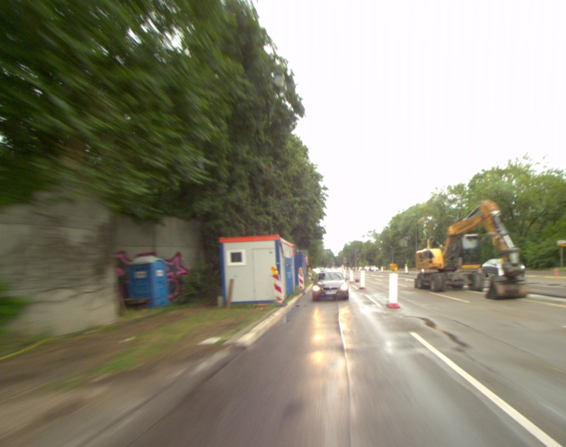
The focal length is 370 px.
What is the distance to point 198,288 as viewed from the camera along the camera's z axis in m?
18.1

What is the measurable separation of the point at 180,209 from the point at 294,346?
13.4 meters

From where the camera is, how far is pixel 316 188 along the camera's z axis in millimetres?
60533

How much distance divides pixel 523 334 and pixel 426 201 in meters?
70.3

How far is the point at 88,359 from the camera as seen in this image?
7.88 meters

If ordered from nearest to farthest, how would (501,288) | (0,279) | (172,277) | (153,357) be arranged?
1. (153,357)
2. (0,279)
3. (501,288)
4. (172,277)

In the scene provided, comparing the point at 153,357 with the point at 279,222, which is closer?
the point at 153,357

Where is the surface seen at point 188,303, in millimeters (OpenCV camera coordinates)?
(-4264, 3820, 17848)

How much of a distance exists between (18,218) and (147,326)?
417 centimetres

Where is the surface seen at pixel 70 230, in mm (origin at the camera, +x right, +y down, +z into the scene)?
(-5274, 260, 10347)

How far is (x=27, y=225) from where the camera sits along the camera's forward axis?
31.5 feet

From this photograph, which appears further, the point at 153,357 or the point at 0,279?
the point at 0,279

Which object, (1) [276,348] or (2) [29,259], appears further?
(2) [29,259]

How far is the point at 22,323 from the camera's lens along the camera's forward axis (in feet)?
30.1

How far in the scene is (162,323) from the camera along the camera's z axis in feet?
39.7

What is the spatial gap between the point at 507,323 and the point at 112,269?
11567mm

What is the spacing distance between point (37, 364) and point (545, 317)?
12.4m

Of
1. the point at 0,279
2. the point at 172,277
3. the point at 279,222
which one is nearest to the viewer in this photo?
the point at 0,279

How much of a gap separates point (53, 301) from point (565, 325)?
12621 mm

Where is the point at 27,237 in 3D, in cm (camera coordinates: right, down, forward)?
(-579, 42, 955)

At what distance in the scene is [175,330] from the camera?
10365 mm

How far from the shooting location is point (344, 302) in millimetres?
17203

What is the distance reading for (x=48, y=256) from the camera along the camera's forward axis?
9.79 meters
